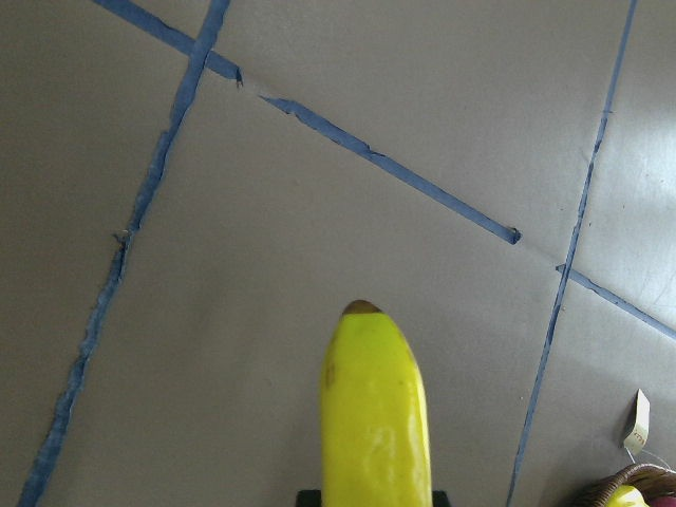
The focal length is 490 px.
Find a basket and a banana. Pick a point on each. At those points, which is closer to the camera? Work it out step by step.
Basket: at (656, 481), depth: about 57.7 cm
Banana: at (374, 411), depth: about 13.8 cm
Comparison: 13.8 < 57.7
Closer: banana
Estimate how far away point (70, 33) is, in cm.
23.4
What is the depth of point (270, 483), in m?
0.315
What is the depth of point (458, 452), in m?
0.416
